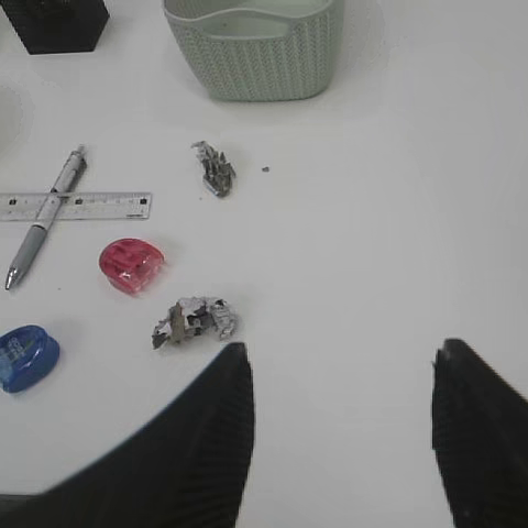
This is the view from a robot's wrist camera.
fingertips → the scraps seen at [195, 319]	251 millimetres.
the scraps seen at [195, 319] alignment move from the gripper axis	91 millimetres to the left, 117 millimetres down.
